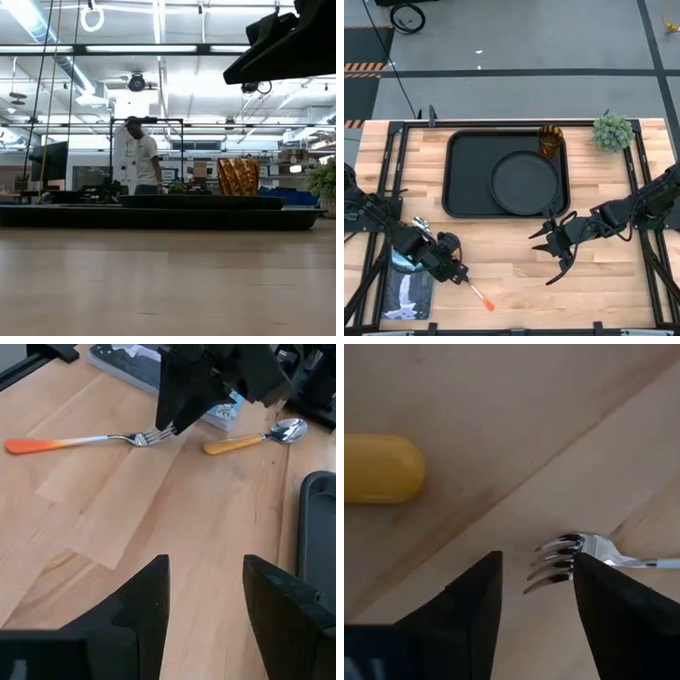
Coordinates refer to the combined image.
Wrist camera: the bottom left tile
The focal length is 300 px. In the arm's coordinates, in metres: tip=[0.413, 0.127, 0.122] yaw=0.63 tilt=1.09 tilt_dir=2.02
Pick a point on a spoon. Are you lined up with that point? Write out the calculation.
Spoon: at (259, 436)
Spot straight below the gripper: (132, 659)
Offset right in the image ≈ 0.137 m
Offset up in the image ≈ 0.288 m
Image right, in the arm's axes = (cos(yaw), sin(yaw)) = (cos(0.63), sin(0.63)) = (0.808, 0.589)
Image up, in the arm's axes = (-sin(yaw), cos(yaw)) = (-0.589, 0.808)
Move = offset right × image right + offset up × image up = 0.137 × (0.808, 0.589) + 0.288 × (-0.589, 0.808) = (-0.059, 0.313) m
New position = tip + move = (0.413, 0.127) + (-0.059, 0.313) = (0.354, 0.440) m
Length of the move = √((-0.059)² + 0.313²) = 0.319 m
Lined up (within 0.02 m)? 0.319 ≥ 0.02, so no
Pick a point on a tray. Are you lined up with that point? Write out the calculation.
Tray: at (324, 531)
Spot straight below the gripper: (132, 659)
Offset right in the image ≈ 0.209 m
Offset up in the image ≈ 0.156 m
Image right, in the arm's axes = (cos(yaw), sin(yaw)) = (cos(0.63), sin(0.63)) = (0.808, 0.589)
Image up, in the arm's axes = (-sin(yaw), cos(yaw)) = (-0.589, 0.808)
Move = offset right × image right + offset up × image up = 0.209 × (0.808, 0.589) + 0.156 × (-0.589, 0.808) = (0.077, 0.249) m
New position = tip + move = (0.413, 0.127) + (0.077, 0.249) = (0.490, 0.376) m
Length of the move = √(0.077² + 0.249²) = 0.261 m
Lined up (within 0.02 m)? 0.261 ≥ 0.02, so no
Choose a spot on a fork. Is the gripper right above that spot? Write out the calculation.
Fork: at (86, 440)
Spot straight below the gripper: (132, 659)
Offset right in the image ≈ -0.073 m
Offset up in the image ≈ 0.200 m
Image right, in the arm's axes = (cos(yaw), sin(yaw)) = (cos(0.63), sin(0.63)) = (0.808, 0.589)
Image up, in the arm's axes = (-sin(yaw), cos(yaw)) = (-0.589, 0.808)
Move = offset right × image right + offset up × image up = -0.073 × (0.808, 0.589) + 0.200 × (-0.589, 0.808) = (-0.177, 0.119) m
New position = tip + move = (0.413, 0.127) + (-0.177, 0.119) = (0.236, 0.246) m
Length of the move = √((-0.177)² + 0.119²) = 0.213 m
Lined up (within 0.02 m)? 0.213 ≥ 0.02, so no
